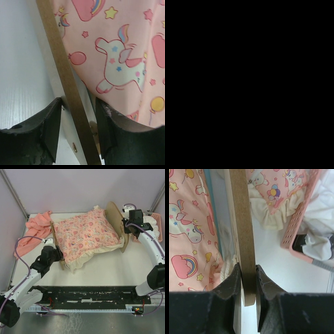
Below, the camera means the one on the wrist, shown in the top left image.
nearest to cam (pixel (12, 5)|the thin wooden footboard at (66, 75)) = thin wooden footboard at (66, 75)
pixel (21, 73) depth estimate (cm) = 23.8
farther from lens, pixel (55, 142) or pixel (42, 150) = pixel (55, 142)
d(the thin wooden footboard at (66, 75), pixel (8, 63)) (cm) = 17.0
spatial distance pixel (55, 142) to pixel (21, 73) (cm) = 18.1
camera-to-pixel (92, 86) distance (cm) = 14.5
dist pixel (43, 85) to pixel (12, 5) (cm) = 15.8
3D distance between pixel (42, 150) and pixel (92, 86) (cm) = 9.2
